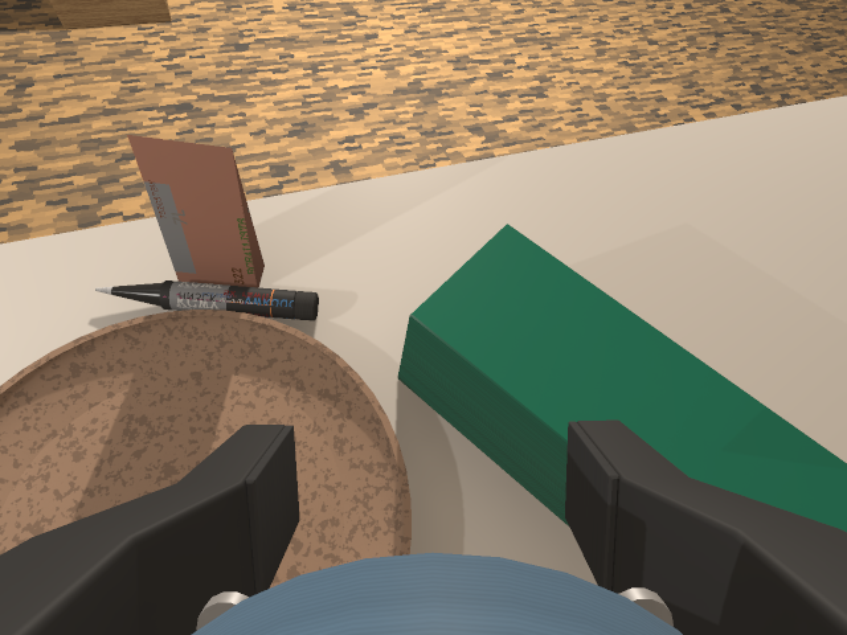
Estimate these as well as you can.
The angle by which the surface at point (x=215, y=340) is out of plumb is 68°.
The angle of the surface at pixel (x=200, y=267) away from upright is 12°.
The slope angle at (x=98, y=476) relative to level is 0°.
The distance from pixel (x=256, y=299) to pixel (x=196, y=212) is 57 mm.
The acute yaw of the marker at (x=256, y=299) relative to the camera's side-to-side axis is 1°.
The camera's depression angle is 60°.
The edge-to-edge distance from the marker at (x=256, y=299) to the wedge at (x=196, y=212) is 6 mm.
